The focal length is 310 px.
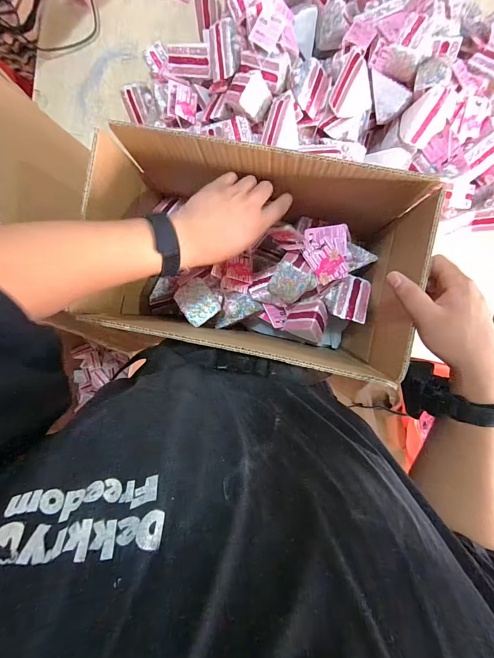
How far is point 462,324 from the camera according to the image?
304 mm

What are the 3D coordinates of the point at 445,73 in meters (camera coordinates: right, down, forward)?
(0.337, -0.435, 0.520)

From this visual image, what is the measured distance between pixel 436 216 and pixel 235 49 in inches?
21.03

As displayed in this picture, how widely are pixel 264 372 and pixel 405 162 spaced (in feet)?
1.757

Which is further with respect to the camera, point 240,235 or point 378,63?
point 378,63

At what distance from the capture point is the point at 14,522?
129mm

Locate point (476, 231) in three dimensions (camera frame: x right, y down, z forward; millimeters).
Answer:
(515, -218, 686)

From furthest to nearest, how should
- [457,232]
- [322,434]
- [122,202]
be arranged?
1. [457,232]
2. [122,202]
3. [322,434]

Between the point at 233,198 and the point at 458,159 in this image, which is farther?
the point at 458,159

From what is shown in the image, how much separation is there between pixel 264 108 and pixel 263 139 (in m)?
0.052

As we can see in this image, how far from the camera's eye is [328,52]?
0.629 meters

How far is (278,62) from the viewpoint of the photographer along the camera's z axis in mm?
550

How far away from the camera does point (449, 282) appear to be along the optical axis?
12.90 inches

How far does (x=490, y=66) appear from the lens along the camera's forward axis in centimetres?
57.9

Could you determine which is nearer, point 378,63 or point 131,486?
point 131,486

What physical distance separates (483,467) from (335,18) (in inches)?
31.50

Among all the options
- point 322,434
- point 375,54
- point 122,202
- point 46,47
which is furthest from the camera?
point 46,47

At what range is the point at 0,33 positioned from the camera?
0.728 m

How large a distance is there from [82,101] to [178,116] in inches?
13.20

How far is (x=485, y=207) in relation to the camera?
2.187ft

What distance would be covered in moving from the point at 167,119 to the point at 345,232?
46.8 cm

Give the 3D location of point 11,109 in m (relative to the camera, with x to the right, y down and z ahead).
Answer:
(-0.354, -0.330, 0.460)

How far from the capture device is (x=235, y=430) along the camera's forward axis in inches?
9.31
